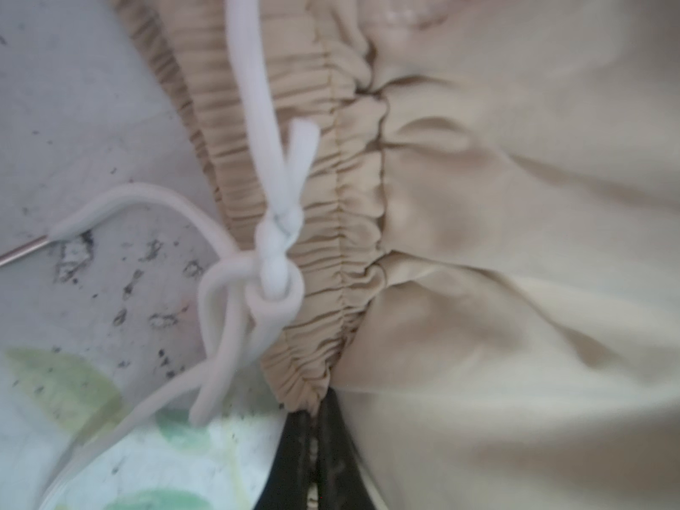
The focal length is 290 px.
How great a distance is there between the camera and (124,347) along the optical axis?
9.3 cm

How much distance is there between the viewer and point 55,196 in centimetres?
8.1

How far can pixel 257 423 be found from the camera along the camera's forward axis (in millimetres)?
109

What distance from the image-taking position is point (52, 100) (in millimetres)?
77

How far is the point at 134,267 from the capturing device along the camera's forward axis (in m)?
0.090

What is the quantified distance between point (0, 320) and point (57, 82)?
7.2 centimetres

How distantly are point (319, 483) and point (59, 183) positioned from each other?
116mm

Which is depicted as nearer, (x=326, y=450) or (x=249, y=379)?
(x=326, y=450)

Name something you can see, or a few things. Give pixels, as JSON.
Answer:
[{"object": "knotted white drawstring", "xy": [274, 256]}]

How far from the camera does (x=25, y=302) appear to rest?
0.083 meters

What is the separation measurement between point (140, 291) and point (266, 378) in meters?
0.051

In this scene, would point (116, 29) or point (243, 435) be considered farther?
point (243, 435)

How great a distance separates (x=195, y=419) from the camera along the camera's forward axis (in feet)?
0.318

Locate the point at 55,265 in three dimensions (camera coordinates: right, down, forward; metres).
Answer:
(-0.091, 0.003, 0.084)

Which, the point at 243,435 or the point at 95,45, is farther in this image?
the point at 243,435

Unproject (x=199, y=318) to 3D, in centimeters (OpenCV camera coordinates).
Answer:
(-4.8, 2.0, 9.4)

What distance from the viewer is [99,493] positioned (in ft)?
0.321

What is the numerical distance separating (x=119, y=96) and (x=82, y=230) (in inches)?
1.62
